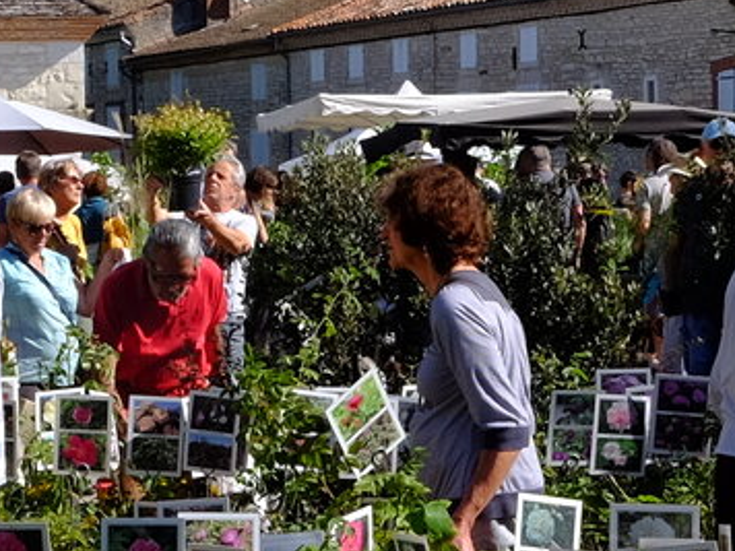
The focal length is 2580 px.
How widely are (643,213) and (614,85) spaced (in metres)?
27.8

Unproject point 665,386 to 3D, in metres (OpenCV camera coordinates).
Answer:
(0.68, 0.26, 6.15)

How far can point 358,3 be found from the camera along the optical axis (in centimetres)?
5198

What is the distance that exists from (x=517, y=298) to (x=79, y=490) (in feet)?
18.3

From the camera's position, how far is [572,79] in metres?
43.2

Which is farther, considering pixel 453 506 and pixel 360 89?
pixel 360 89

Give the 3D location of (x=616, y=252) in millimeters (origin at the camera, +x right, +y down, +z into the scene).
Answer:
(1044, -97, 11302)

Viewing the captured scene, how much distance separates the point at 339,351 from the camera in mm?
10851

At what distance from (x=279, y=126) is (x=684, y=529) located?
17.7m

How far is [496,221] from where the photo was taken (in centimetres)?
1115

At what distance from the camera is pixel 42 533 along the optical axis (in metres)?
3.74

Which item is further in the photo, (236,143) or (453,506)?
(236,143)

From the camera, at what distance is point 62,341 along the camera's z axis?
7.79 m

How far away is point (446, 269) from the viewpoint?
16.1ft

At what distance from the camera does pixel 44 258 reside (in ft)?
27.0

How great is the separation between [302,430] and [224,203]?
647cm

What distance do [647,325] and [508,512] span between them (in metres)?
7.25

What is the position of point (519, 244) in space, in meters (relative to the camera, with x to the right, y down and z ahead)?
(0.62, -0.13, 11.09)

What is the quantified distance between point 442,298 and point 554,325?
6.32 metres

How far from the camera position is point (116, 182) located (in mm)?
17360
